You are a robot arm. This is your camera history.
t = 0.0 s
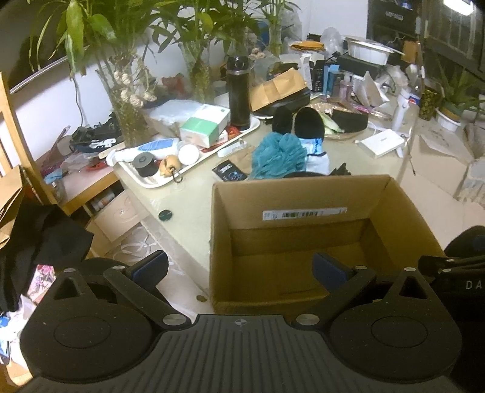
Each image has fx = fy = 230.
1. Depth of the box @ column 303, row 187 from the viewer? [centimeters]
29.0
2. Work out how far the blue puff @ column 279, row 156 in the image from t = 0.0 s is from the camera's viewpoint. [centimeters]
46.0
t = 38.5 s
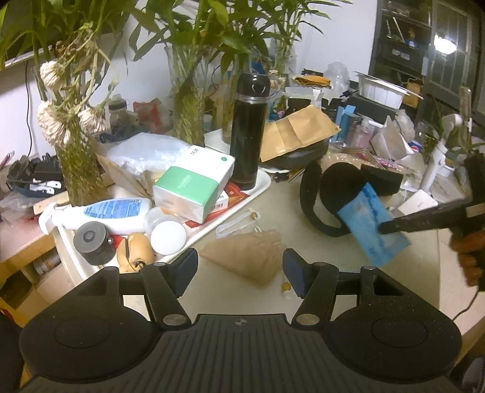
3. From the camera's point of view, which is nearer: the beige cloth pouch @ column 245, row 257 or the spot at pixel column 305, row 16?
beige cloth pouch @ column 245, row 257
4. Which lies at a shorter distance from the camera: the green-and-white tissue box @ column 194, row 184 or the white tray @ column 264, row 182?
green-and-white tissue box
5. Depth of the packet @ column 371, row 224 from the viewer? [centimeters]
31.4
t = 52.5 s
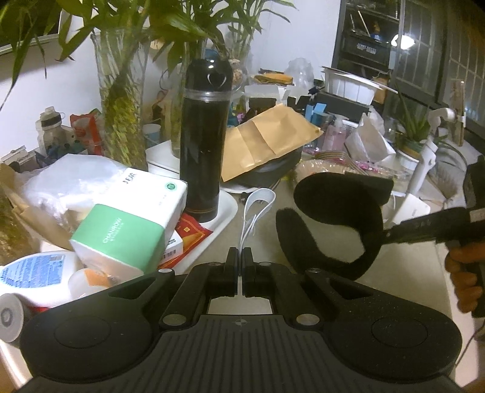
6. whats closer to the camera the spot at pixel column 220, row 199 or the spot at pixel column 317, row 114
spot at pixel column 220, row 199
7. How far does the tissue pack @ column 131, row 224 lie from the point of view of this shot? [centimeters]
21.3
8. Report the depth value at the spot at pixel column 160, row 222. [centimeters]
22.9
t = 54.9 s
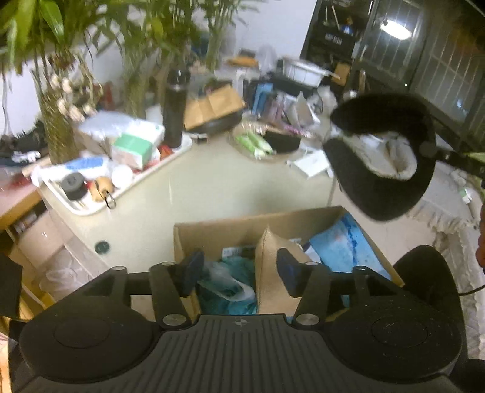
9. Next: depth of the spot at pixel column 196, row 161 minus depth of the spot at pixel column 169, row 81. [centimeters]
12.0
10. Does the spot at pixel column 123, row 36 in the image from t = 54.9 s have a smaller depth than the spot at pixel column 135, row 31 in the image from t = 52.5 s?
no
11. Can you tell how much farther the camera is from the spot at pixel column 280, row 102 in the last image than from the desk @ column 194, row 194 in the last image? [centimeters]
36.4
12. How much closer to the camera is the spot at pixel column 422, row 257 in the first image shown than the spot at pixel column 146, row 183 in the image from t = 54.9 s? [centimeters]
36.5
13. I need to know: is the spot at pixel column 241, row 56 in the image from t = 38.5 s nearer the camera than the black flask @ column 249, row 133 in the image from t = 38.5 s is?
no
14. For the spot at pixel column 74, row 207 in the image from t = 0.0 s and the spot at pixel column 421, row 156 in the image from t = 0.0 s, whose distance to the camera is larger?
spot at pixel column 421, row 156 in the image from t = 0.0 s
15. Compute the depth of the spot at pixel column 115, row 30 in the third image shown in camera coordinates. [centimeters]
21.0
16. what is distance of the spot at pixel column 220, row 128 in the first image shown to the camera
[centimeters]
59.8
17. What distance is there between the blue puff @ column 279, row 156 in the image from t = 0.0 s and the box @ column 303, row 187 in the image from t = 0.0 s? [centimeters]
18.7
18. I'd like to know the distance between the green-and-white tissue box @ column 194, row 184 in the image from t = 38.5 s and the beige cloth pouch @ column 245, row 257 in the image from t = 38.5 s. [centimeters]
13.5
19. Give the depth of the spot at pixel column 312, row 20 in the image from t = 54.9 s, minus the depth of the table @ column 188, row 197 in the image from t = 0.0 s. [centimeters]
58.9
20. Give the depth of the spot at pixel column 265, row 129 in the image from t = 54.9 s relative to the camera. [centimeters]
83.8
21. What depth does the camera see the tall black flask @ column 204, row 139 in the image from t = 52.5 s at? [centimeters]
29.6
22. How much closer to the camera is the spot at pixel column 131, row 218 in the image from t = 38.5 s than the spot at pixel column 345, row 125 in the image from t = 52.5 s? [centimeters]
35.8
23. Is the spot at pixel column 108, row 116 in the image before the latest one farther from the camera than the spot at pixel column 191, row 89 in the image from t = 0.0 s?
no
